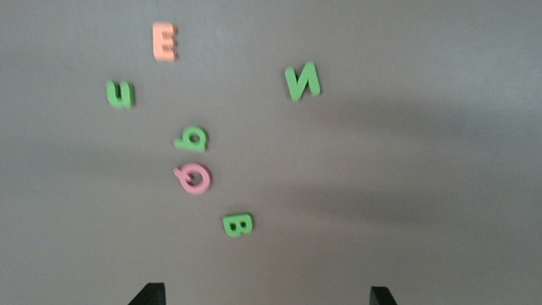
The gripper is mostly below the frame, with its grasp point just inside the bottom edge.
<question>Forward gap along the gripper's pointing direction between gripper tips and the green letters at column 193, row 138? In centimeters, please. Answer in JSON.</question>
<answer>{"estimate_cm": 20.9}</answer>
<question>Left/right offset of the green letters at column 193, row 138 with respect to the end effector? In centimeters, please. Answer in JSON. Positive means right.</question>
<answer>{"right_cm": -9.2}</answer>
